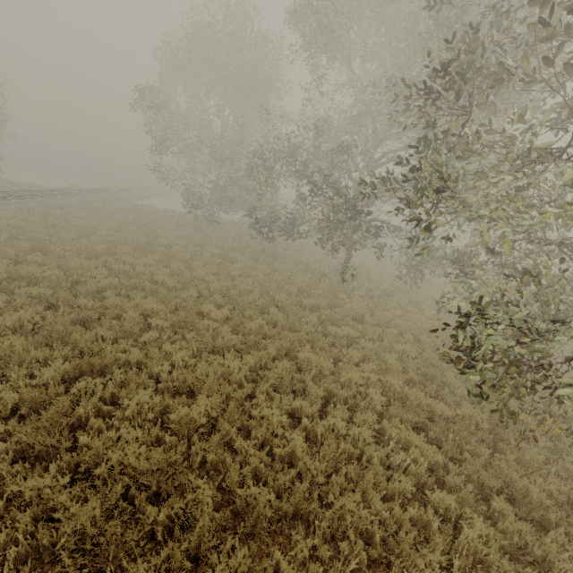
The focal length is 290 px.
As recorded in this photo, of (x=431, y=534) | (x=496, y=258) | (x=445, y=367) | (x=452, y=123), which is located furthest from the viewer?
(x=496, y=258)

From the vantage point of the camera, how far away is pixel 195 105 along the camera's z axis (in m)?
26.5

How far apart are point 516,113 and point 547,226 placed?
2.03 m

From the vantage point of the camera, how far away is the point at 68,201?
24219mm

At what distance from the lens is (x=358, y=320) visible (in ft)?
39.3

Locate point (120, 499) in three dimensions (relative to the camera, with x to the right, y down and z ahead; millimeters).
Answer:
(-2216, 2837, 3822)

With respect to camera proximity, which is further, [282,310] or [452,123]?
[282,310]

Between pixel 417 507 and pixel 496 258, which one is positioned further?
pixel 496 258

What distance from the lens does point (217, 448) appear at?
4.74 meters

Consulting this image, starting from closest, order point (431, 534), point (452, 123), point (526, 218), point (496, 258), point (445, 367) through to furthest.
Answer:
point (431, 534) → point (526, 218) → point (452, 123) → point (445, 367) → point (496, 258)

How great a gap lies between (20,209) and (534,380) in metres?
25.1

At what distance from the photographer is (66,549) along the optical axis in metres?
3.22

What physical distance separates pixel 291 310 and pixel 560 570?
8.37 m

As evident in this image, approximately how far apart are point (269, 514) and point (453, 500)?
117 inches

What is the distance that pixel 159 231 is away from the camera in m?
19.8

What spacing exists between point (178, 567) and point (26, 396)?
3.84 metres

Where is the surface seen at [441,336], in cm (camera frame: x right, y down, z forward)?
(621, 199, 1145)

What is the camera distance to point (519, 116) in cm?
511

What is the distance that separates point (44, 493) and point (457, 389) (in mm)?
8777

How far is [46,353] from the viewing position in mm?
6027

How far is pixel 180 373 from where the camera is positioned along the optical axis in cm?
616

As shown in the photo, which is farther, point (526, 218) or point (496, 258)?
point (496, 258)

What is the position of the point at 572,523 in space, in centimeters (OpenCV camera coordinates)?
(477, 395, 477)
